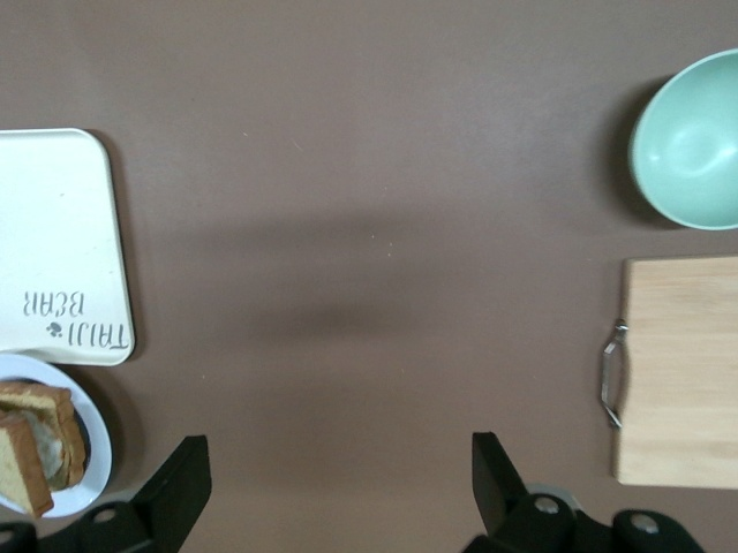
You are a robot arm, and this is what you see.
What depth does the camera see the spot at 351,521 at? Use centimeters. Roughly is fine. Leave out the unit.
53
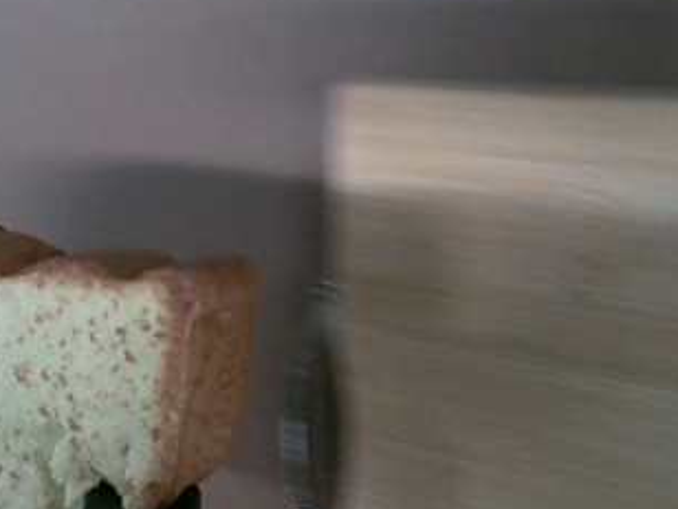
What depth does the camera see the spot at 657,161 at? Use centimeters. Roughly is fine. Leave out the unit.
22
